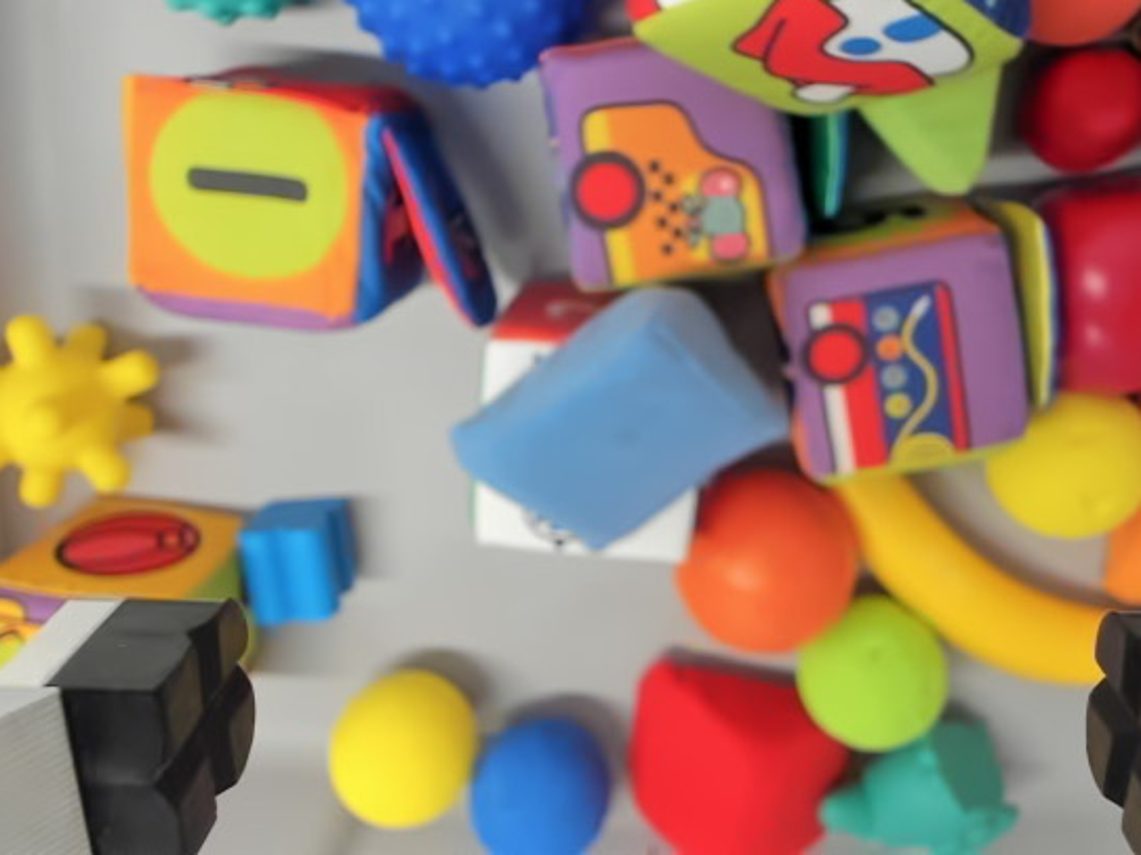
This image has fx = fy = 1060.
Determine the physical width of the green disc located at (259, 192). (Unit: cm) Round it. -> Approximately 7 centimetres
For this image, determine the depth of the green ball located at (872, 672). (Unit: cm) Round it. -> Approximately 42 centimetres
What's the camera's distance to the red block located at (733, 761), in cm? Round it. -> Approximately 44 centimetres
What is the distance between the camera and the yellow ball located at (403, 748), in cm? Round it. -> Approximately 44 centimetres
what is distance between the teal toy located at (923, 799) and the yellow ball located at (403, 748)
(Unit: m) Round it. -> Approximately 0.21 metres
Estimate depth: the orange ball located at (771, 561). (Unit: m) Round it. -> Approximately 0.40 metres
